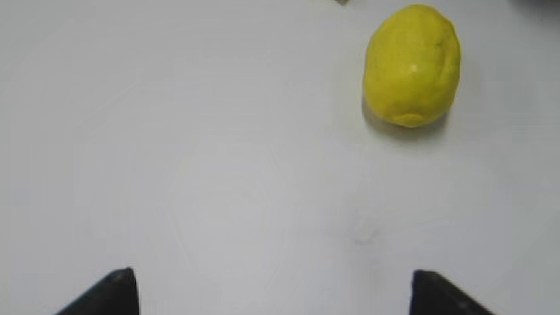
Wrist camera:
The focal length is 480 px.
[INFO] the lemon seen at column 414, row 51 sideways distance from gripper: 3.7 inches right
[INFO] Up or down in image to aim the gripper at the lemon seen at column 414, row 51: Up
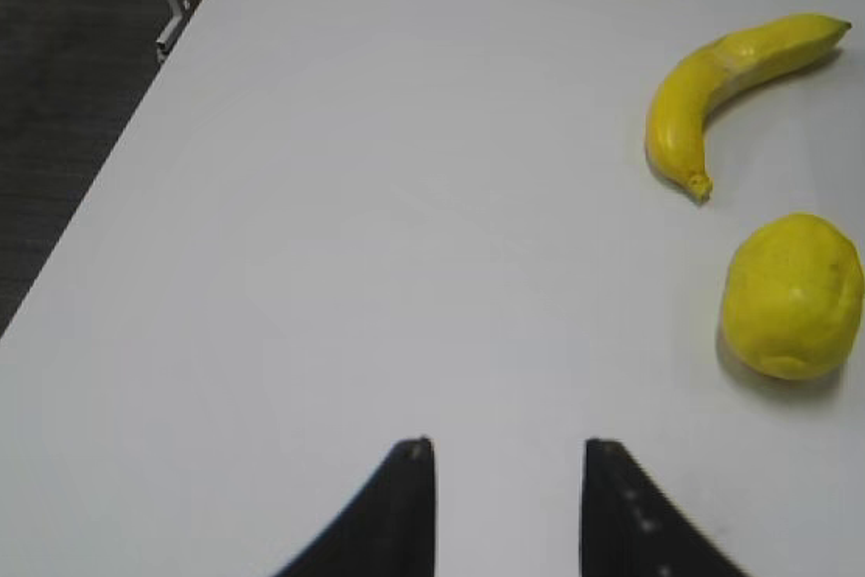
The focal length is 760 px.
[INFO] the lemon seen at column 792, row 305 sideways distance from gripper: 5.3 inches right
